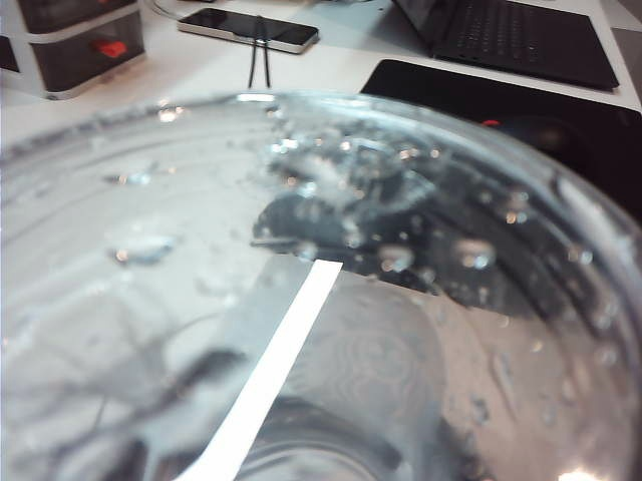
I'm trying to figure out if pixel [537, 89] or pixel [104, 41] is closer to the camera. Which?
Pixel [104, 41]
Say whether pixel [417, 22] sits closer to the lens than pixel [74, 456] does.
No
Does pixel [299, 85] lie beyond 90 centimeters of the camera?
No
